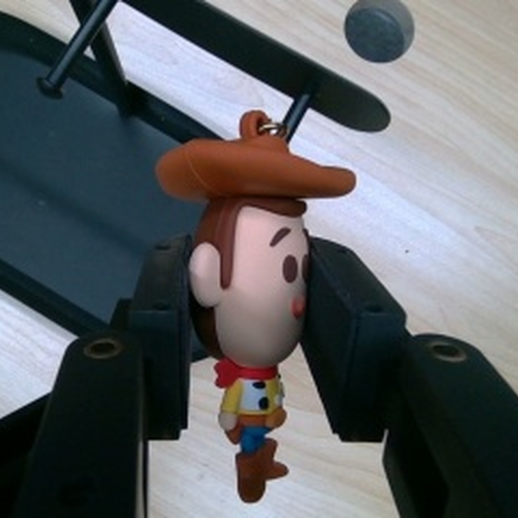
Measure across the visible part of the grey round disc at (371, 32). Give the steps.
Physical span ≈ 4.9 cm
Opposite edges: (344, 32), (413, 32)
Apparent span = 413 − 344 = 69 px
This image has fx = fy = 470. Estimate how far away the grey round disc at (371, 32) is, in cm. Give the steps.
Distance = focal length × physical span ÷ apparent span = 470 × 4.9 ÷ 69 = 33.4 cm
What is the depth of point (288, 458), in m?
0.32
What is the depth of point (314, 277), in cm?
9.2
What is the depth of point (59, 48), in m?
0.31
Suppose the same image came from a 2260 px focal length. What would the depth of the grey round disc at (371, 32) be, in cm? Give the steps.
Distance = focal length × physical span ÷ apparent span = 2260 × 4.9 ÷ 69 = 160.5 cm
